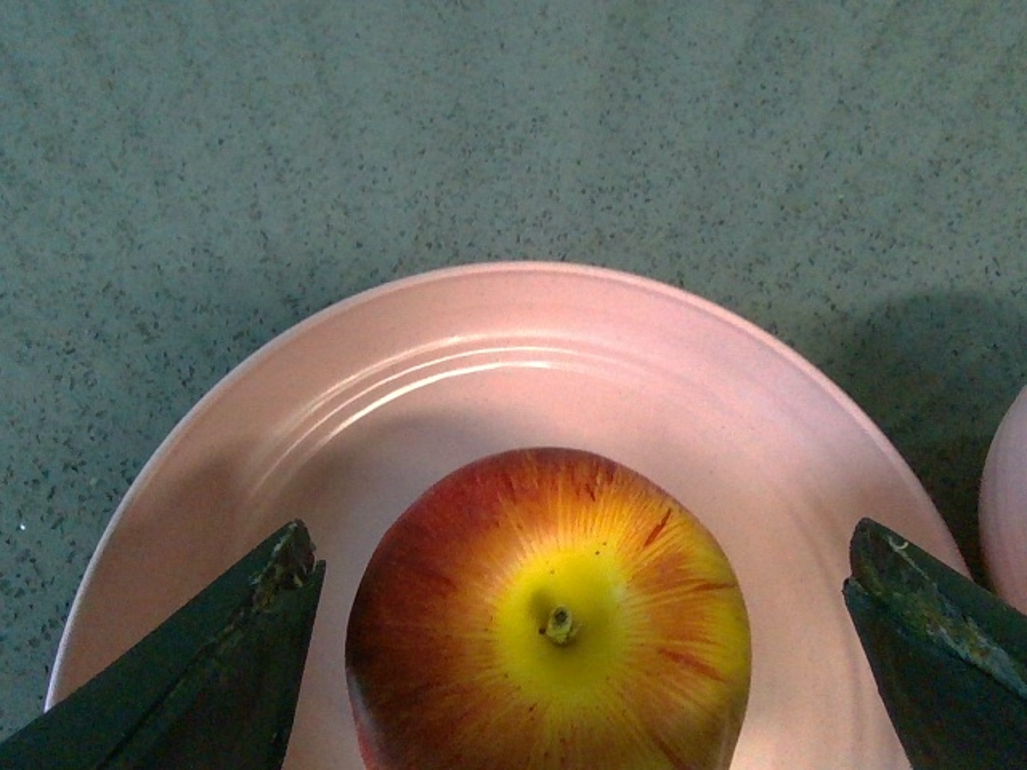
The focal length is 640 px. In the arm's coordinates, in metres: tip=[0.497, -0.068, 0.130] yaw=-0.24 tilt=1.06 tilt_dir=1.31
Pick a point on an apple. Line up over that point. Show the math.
Apple: at (548, 618)
Where the gripper would land: (569, 528)
Error right in the picture ≈ -0.004 m
Error up in the picture ≈ -0.014 m
Picture right, in the arm's axes = (cos(yaw), sin(yaw)) = (cos(-0.24), sin(-0.24)) = (0.971, -0.238)
Picture up, in the arm's axes = (-sin(yaw), cos(yaw)) = (0.238, 0.971)
Move = error right · picture right + error up · picture up = -0.004 · (0.971, -0.238) + (-0.014) · (0.238, 0.971) = (-0.007, -0.013) m
Target = tip + move = (0.497, -0.068) + (-0.007, -0.013) = (0.490, -0.081) m
Distance to move = √((-0.007)² + (-0.013)²) = 0.015 m
Lined up before moving (within 0.02 m)? 0.015 < 0.02, so yes
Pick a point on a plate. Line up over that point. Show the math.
Plate: at (482, 361)
Where the gripper would land: (569, 528)
Error right in the picture ≈ -0.015 m
Error up in the picture ≈ 0.066 m
Picture right, in the arm's axes = (cos(yaw), sin(yaw)) = (cos(-0.24), sin(-0.24)) = (0.971, -0.238)
Picture up, in the arm's axes = (-sin(yaw), cos(yaw)) = (0.238, 0.971)
Move = error right · picture right + error up · picture up = -0.015 · (0.971, -0.238) + 0.066 · (0.238, 0.971) = (0.001, 0.068) m
Target = tip + move = (0.497, -0.068) + (0.001, 0.068) = (0.498, 0.000) m
Distance to move = √(0.001² + 0.068²) = 0.068 m
Lined up before moving (within 0.02 m)? 0.068 ≥ 0.02, so no
